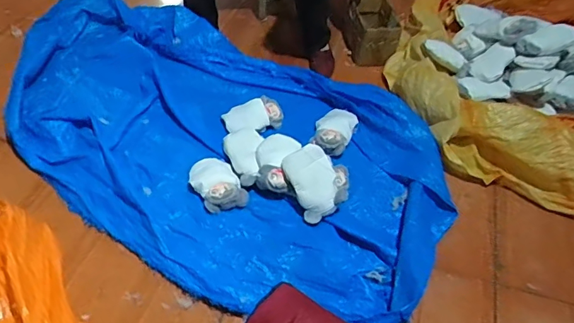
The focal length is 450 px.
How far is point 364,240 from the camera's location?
115.8 cm

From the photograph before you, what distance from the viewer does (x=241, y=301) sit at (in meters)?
1.043

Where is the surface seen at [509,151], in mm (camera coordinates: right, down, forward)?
(699, -33, 1419)

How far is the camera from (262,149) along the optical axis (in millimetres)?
1254

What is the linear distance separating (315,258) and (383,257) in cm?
17.5

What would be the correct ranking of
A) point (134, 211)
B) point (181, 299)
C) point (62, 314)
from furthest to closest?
point (134, 211), point (181, 299), point (62, 314)

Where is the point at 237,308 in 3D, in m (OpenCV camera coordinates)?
(-0.112, 0.331, 1.019)

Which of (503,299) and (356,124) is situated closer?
(503,299)

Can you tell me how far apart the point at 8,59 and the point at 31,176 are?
55.9 cm

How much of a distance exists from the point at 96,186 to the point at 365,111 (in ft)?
2.723

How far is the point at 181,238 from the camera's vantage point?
1.141 meters

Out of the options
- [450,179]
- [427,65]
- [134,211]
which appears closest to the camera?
[134,211]

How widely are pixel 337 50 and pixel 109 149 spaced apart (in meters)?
0.891

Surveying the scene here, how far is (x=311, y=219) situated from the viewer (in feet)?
3.895

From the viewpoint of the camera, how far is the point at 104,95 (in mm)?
1443

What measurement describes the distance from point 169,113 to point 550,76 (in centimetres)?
126.1

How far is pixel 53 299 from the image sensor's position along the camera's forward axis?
0.873m

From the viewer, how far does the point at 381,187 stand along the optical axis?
1.311 meters

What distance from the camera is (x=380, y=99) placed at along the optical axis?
4.695ft

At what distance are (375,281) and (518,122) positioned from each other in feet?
2.177

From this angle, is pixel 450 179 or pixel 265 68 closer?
pixel 450 179

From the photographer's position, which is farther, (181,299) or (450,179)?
(450,179)

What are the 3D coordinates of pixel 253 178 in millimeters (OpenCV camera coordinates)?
(-91, 46, 1238)
